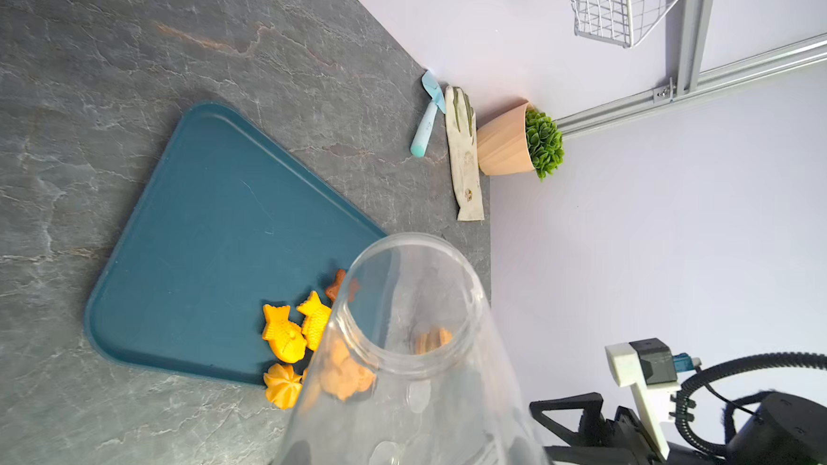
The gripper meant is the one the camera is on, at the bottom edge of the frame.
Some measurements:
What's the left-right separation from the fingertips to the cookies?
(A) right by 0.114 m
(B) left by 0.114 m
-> (B)
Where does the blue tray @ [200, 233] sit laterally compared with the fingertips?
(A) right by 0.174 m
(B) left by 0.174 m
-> (B)
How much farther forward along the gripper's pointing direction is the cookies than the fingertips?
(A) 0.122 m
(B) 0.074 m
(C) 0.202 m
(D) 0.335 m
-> (C)
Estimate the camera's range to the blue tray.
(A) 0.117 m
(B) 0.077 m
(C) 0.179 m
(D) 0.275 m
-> (D)
